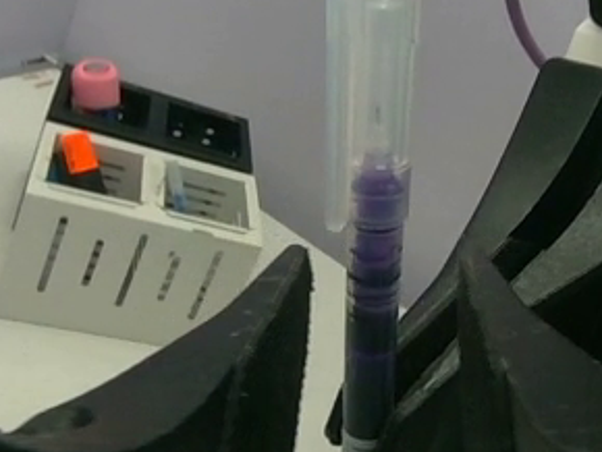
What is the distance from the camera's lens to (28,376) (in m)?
0.67

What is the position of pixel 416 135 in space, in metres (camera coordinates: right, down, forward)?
(0.131, -0.103, 0.910)

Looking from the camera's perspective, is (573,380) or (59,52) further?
(59,52)

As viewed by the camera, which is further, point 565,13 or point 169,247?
point 565,13

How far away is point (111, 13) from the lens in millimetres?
1079

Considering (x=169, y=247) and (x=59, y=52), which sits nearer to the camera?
(x=169, y=247)

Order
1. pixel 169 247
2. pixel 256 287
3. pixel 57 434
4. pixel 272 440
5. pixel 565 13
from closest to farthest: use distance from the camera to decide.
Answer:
pixel 57 434 → pixel 272 440 → pixel 256 287 → pixel 169 247 → pixel 565 13

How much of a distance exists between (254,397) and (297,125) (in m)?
0.91

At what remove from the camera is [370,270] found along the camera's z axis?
5.46 inches

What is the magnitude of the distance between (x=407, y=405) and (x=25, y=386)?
55.4cm

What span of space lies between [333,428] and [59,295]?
1.863 feet

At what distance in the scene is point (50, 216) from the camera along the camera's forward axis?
65.0 centimetres

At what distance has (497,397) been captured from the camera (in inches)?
3.15

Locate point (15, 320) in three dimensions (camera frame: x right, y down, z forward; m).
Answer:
(-0.230, 0.076, 0.707)

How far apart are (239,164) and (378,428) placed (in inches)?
25.03

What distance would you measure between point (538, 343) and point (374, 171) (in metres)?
0.04

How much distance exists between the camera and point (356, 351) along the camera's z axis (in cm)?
14.7

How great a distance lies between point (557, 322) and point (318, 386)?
0.61 metres

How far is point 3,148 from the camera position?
89.3cm

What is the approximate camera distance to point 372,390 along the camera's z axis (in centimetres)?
15.1

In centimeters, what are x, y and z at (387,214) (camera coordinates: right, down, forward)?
(1.4, -0.2, 13.3)

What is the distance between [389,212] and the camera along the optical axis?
0.13 m

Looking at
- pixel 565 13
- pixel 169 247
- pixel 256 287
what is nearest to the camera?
pixel 256 287
